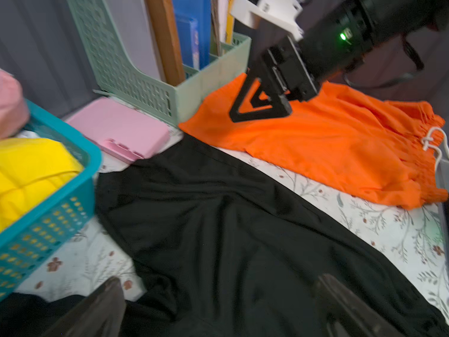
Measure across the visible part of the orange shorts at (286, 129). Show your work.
Real size ≈ 49.9 cm
Endpoints: (197, 111), (435, 159)
Apparent size = sqrt((435 - 197)^2 + (159 - 111)^2) = 243 px
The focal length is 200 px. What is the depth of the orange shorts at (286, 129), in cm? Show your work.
Depth = focal length * real size / apparent size = 200 * 49.9 / 243 = 41.1 cm
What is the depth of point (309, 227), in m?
0.30
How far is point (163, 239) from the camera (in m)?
0.28
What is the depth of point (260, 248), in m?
0.28
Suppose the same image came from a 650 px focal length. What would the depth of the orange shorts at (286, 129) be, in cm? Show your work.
Depth = focal length * real size / apparent size = 650 * 49.9 / 243 = 133.5 cm
